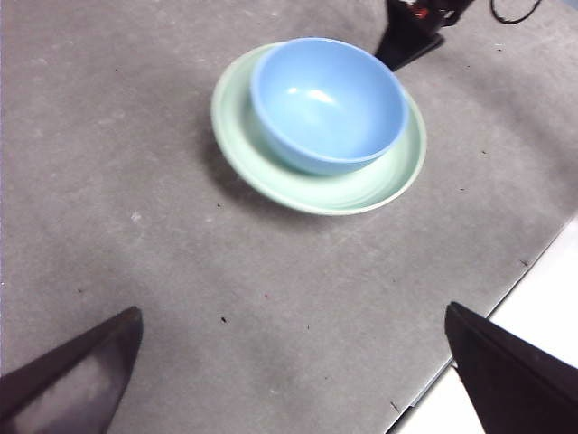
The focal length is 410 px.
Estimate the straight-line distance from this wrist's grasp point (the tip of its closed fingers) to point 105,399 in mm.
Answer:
55

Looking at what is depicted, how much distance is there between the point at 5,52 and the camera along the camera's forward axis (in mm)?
498

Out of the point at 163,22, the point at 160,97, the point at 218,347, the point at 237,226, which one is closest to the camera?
the point at 218,347

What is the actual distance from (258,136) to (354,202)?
0.374 ft

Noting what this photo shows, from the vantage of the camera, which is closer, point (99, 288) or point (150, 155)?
point (99, 288)

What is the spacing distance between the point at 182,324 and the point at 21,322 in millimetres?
125

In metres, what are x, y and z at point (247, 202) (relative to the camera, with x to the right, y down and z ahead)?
(-0.050, -0.015, 0.425)

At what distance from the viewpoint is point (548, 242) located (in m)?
0.461

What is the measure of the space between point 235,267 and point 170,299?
0.064 metres

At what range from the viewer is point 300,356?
34.7cm

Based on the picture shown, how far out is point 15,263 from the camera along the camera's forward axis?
354mm

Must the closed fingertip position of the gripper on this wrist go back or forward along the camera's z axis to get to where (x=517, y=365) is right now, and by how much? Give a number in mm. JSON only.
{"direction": "back", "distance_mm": 37}

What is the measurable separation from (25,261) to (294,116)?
0.288 meters

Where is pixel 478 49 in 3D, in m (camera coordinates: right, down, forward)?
(0.295, -0.272, 0.667)

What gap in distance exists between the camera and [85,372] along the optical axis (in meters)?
0.094

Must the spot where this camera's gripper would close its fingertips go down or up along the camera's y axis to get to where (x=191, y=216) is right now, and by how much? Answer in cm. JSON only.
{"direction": "up", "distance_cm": 3.1}

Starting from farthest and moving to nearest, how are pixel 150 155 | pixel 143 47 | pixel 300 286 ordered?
pixel 143 47 → pixel 150 155 → pixel 300 286

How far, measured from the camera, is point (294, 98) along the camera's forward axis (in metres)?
0.439

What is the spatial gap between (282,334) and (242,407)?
6.5 cm

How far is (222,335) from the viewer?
346 millimetres

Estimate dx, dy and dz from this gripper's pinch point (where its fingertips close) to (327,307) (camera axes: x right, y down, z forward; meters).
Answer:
(0.028, 0.053, 0.252)

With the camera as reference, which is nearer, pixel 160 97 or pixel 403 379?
pixel 403 379

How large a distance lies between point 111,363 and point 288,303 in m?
0.274

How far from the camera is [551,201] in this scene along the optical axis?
498mm

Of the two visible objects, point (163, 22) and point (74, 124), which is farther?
point (163, 22)

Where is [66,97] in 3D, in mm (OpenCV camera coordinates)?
(-262, -138, 472)

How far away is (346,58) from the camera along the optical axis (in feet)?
1.390
